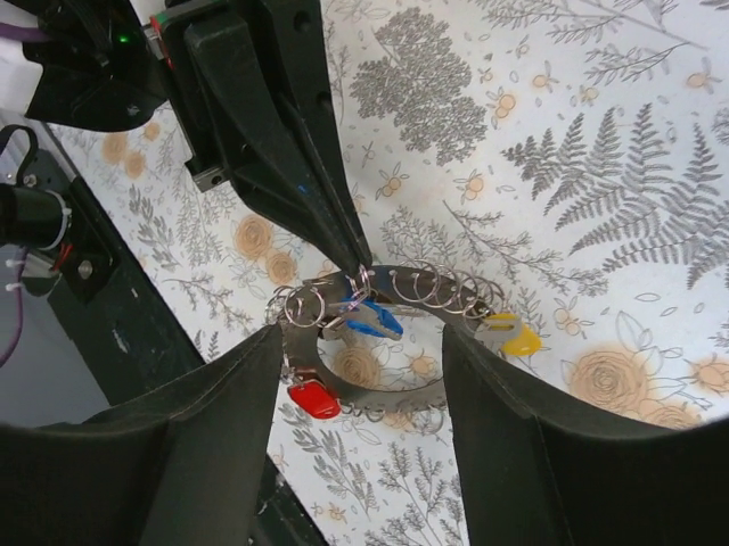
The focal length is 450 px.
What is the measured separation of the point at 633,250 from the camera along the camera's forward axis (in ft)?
0.89

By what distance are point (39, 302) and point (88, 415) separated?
0.15m

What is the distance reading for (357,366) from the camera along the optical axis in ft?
1.12

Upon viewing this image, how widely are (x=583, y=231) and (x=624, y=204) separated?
0.03 m

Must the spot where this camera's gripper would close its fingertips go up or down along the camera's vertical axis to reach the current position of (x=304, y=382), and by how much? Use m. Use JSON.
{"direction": "down", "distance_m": 0.049}

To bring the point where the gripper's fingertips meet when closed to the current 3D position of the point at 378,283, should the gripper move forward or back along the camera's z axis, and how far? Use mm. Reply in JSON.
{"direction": "forward", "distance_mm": 76}

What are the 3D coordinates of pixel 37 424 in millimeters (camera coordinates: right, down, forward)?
(-372, 167, 502)

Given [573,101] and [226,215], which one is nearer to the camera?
[573,101]

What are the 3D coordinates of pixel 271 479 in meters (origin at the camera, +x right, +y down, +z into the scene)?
(-0.077, 0.167, 0.369)

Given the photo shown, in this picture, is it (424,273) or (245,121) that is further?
(424,273)

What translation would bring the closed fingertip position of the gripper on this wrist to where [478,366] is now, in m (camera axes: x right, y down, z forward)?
(0.028, 0.002, -0.045)

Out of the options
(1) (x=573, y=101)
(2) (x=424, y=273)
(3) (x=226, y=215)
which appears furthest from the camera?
(3) (x=226, y=215)

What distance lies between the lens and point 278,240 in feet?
1.24

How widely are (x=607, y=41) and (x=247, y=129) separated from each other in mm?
245

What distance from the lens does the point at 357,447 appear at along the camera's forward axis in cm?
33.8

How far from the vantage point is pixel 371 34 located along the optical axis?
35.4 cm

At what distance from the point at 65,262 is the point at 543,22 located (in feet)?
1.68

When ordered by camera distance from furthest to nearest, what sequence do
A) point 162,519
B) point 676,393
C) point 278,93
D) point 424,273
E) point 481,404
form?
point 676,393 > point 424,273 > point 278,93 > point 481,404 > point 162,519

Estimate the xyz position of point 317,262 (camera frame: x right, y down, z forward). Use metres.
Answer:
(-0.038, -0.013, 0.362)

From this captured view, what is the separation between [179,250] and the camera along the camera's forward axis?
1.394 ft

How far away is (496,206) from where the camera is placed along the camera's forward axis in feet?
1.01

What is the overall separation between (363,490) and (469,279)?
0.18 m

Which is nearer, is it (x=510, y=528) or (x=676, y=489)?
(x=676, y=489)

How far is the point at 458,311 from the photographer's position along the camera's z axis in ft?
0.74

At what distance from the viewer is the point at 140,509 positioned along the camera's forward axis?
0.199 ft

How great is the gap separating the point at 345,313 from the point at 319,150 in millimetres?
85

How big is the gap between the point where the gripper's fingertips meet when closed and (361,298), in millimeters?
80
